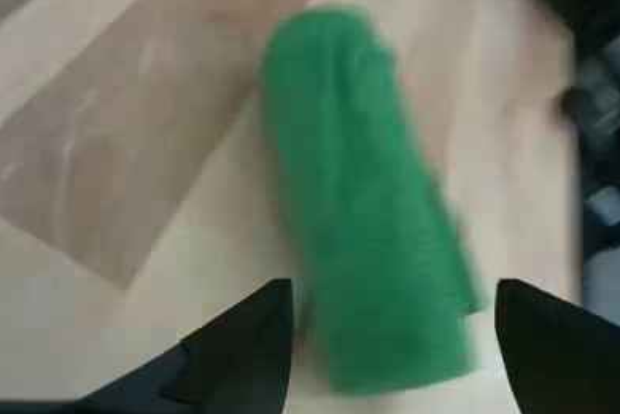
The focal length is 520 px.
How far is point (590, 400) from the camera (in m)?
0.070
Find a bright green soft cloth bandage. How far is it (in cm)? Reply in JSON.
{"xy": [395, 301], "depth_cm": 13.5}
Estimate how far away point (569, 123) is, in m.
0.339
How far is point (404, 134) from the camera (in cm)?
15.3
